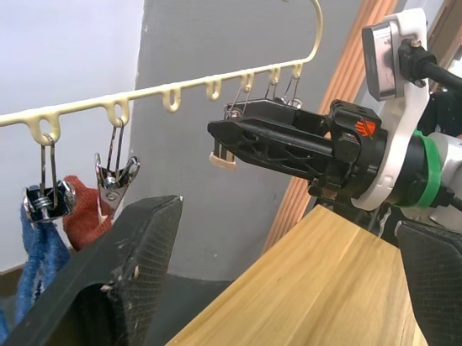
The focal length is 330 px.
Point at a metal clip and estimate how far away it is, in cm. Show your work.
Position in the image: (113, 182)
Edges: (96, 171), (138, 169)
Apparent span = sqrt((138 - 96)^2 + (171 - 169)^2) = 42 px
True span: about 2.0 cm
Distance = focal length * true span / apparent span = 330 * 2.0 / 42 = 15.7 cm
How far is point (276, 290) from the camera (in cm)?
46.3
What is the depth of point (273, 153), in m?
0.186
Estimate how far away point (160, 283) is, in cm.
8.4
